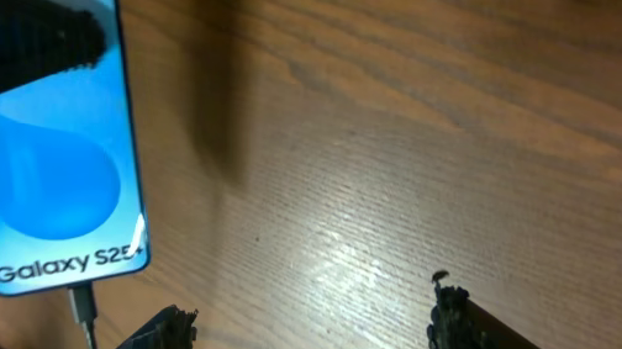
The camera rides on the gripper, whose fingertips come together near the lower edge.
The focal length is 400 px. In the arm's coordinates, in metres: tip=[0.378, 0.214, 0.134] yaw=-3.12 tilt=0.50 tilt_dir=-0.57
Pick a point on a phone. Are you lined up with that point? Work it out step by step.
Phone: at (42, 142)
Where the gripper would land: (403, 212)
Offset right in the picture ≈ -0.141 m
Offset up in the picture ≈ 0.040 m
Picture right, in the arm's axes = (cos(yaw), sin(yaw)) = (cos(-3.12), sin(-3.12)) = (-1.000, -0.022)
Picture up, in the arm's axes = (-sin(yaw), cos(yaw)) = (0.022, -1.000)
Move = offset right × picture right + offset up × picture up = -0.141 × (-1.000, -0.022) + 0.040 × (0.022, -1.000) = (0.142, -0.037) m
Goal = tip + move = (0.378, 0.214) + (0.142, -0.037) = (0.520, 0.177) m
Length of the move = √(0.142² + (-0.037)²) = 0.147 m
Lined up (within 0.02 m)? 0.147 ≥ 0.02, so no
